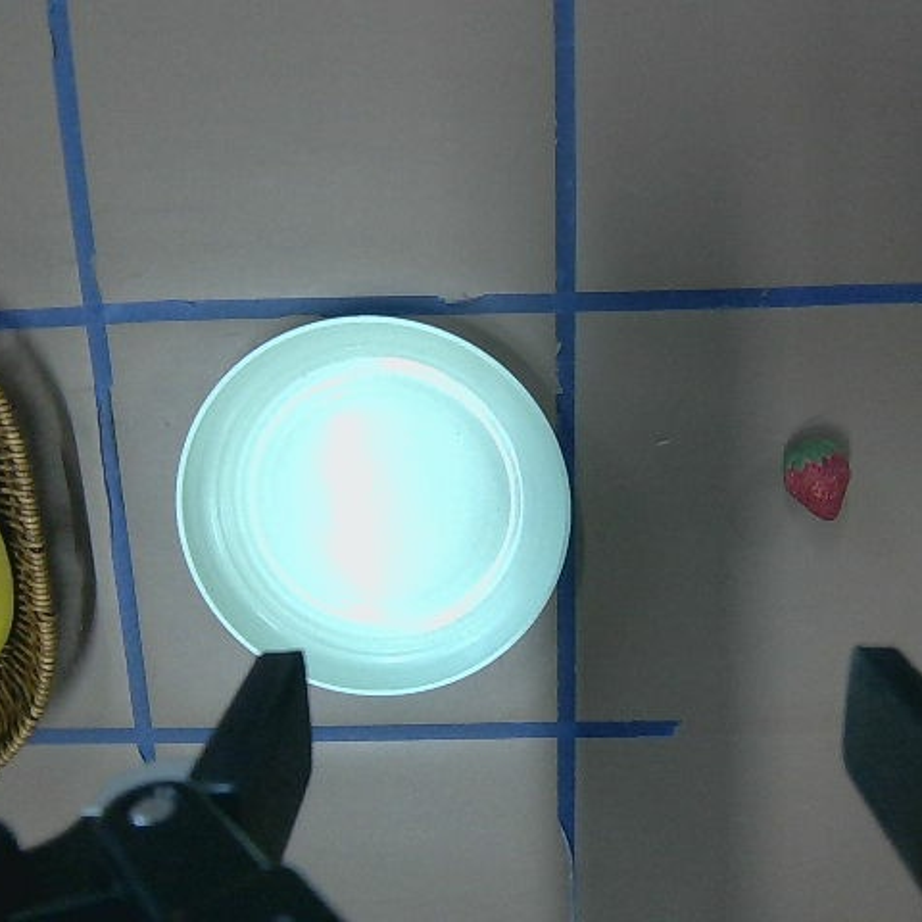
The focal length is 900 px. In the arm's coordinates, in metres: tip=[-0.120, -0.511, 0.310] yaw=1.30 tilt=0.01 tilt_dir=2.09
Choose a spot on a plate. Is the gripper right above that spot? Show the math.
Plate: pixel (373, 508)
Where the gripper would land: (542, 421)
Gap right in the picture: about -0.088 m
Gap up in the picture: about -0.047 m
Picture right, in the arm's axes = (cos(yaw), sin(yaw)) = (cos(1.30), sin(1.30)) = (0.267, 0.964)
Picture up, in the arm's axes = (-sin(yaw), cos(yaw)) = (-0.964, 0.267)
Move = gap right * picture right + gap up * picture up = -0.088 * (0.267, 0.964) + (-0.047) * (-0.964, 0.267) = (0.022, -0.097) m
New position = tip + move = (-0.120, -0.511) + (0.022, -0.097) = (-0.098, -0.608) m
Distance to move = sqrt(0.022^2 + (-0.097)^2) = 0.099 m
Lined up (within 0.02 m)? 0.099 >= 0.02, so no
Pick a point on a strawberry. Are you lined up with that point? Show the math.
Strawberry: pixel (817, 465)
Where the gripper would land: (542, 421)
Gap right in the picture: about 0.135 m
Gap up in the picture: about -0.024 m
Picture right, in the arm's axes = (cos(yaw), sin(yaw)) = (cos(1.30), sin(1.30)) = (0.267, 0.964)
Picture up, in the arm's axes = (-sin(yaw), cos(yaw)) = (-0.964, 0.267)
Move = gap right * picture right + gap up * picture up = 0.135 * (0.267, 0.964) + (-0.024) * (-0.964, 0.267) = (0.059, 0.124) m
New position = tip + move = (-0.120, -0.511) + (0.059, 0.124) = (-0.061, -0.387) m
Distance to move = sqrt(0.059^2 + 0.124^2) = 0.137 m
Lined up (within 0.02 m)? 0.137 >= 0.02, so no
